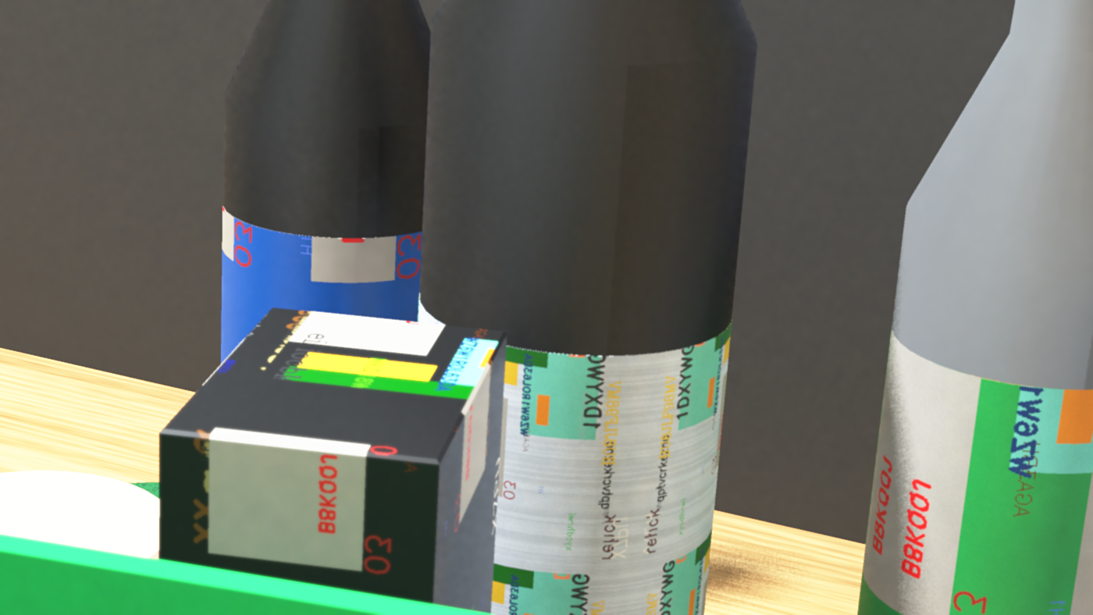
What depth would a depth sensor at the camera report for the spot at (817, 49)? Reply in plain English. Measured from the camera, the spot at (817, 49) is 75.5 centimetres away.
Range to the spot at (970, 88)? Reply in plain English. The depth of the spot at (970, 88) is 73.6 centimetres.
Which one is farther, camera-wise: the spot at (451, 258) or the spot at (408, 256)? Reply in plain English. Comparing the spot at (451, 258) with the spot at (408, 256), the object at greater depth is the spot at (408, 256).
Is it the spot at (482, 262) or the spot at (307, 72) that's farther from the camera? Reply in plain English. In terms of distance to the camera, between the spot at (482, 262) and the spot at (307, 72) the larger belongs to the spot at (307, 72).
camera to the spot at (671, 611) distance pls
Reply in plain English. Measured from the camera, the spot at (671, 611) is 56.3 centimetres away.
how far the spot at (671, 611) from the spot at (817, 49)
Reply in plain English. Between the spot at (671, 611) and the spot at (817, 49), the distance is 27.2 centimetres.
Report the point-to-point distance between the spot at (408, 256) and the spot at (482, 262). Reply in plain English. Taking depth into account, the spot at (408, 256) and the spot at (482, 262) are 12.0 centimetres apart.
